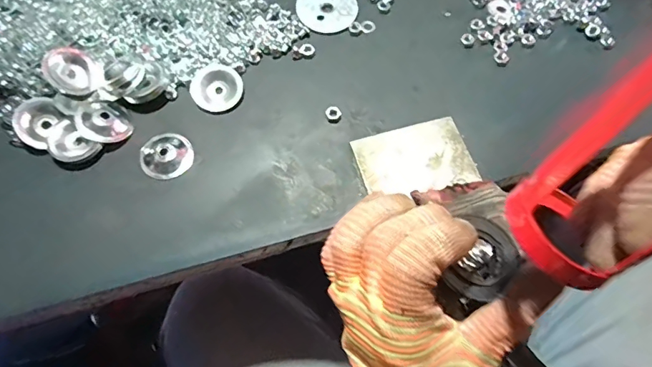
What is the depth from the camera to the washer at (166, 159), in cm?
29.8
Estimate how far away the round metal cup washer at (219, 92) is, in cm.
31.8
